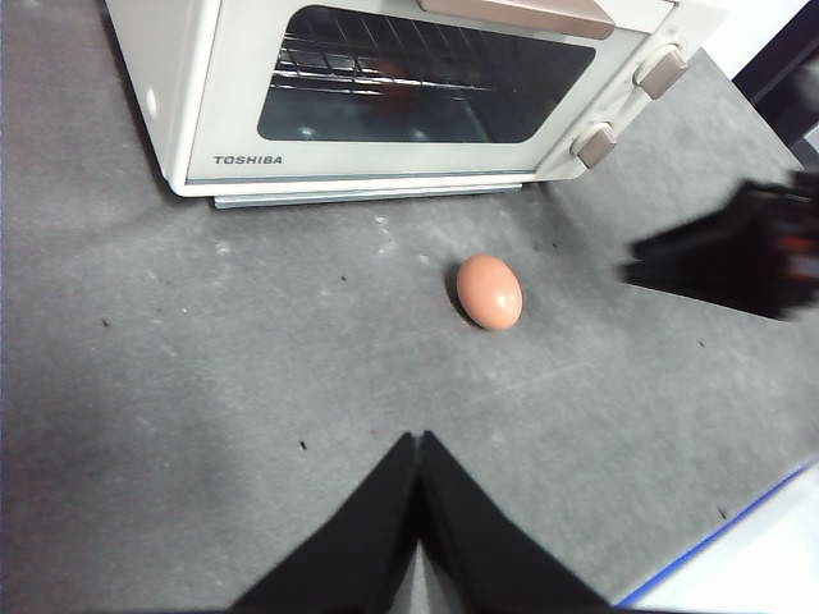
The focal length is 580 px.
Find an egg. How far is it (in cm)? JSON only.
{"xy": [490, 294], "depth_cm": 41.2}
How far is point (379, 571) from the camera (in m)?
0.080
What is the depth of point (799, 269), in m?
0.306
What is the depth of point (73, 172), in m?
0.352
